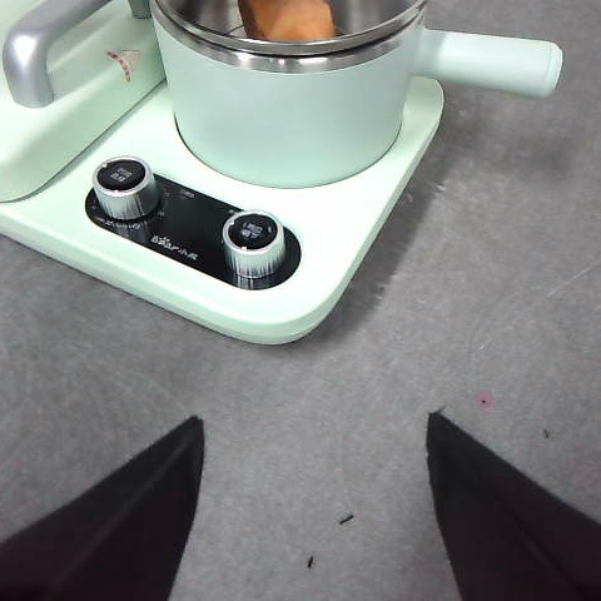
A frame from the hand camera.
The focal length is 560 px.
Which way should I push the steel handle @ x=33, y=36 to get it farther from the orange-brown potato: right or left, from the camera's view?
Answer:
left
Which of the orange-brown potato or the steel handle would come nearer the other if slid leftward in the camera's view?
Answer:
the orange-brown potato
